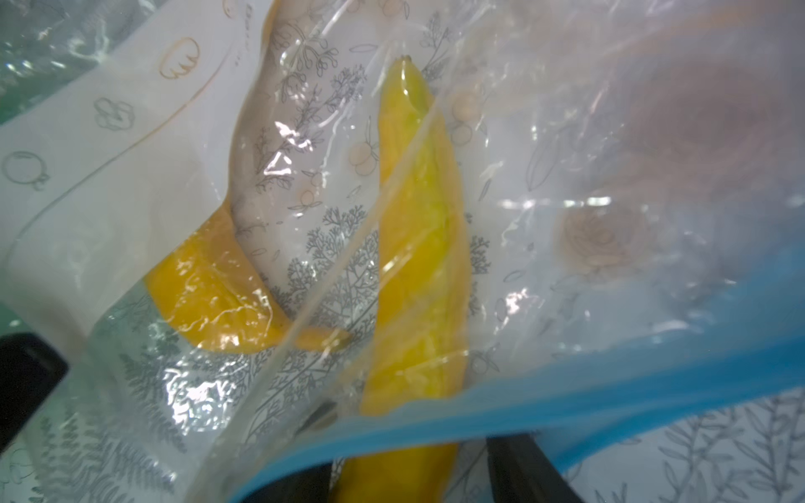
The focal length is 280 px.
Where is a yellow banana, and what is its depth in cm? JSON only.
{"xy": [211, 296], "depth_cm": 12.3}
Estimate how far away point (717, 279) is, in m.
0.087
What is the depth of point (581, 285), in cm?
9.6
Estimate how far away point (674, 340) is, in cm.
8.7
